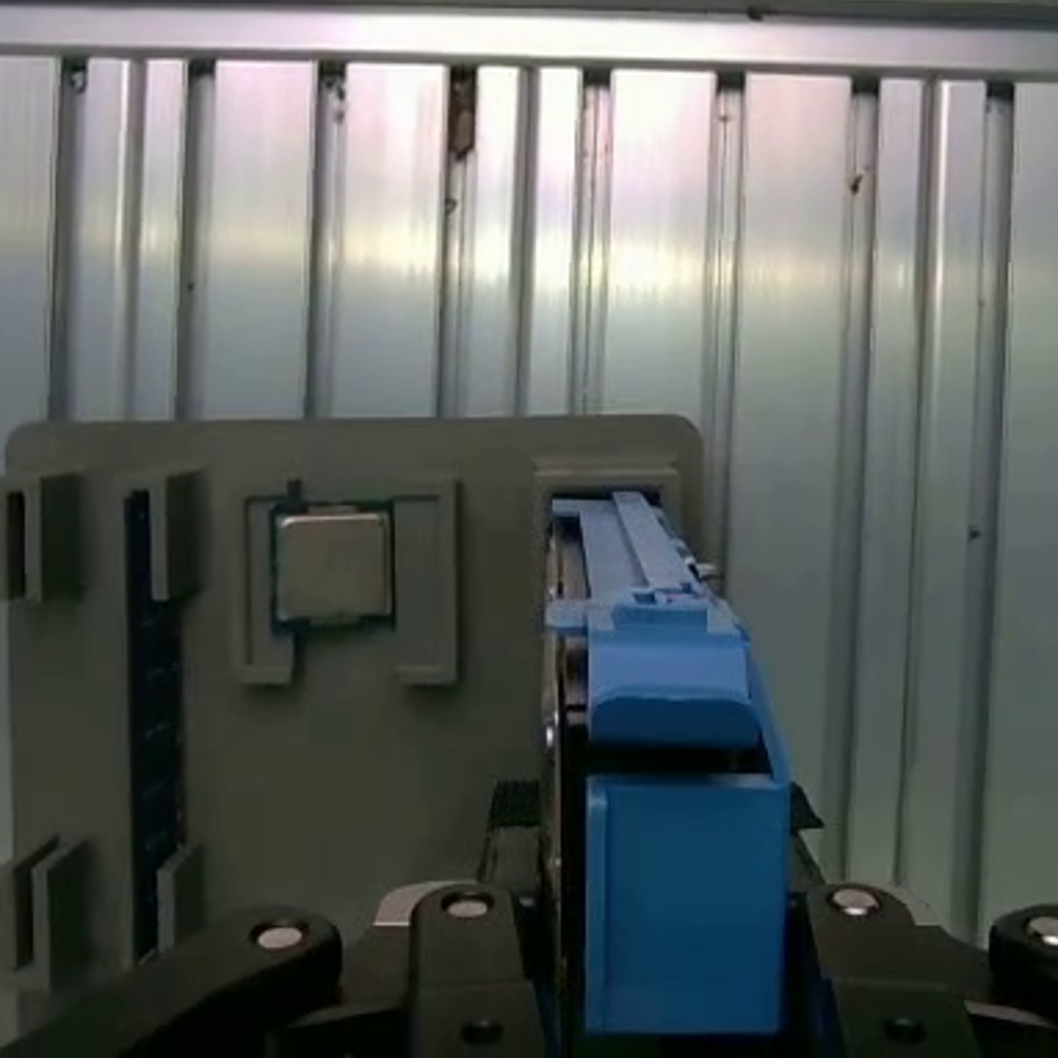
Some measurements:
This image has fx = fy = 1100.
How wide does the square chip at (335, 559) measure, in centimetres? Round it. It's about 3 centimetres across.
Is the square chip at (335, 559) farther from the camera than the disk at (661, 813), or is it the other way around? The square chip, I'd say.
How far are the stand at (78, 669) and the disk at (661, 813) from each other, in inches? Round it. About 10 inches apart.
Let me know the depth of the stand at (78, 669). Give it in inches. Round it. Close to 13 inches.
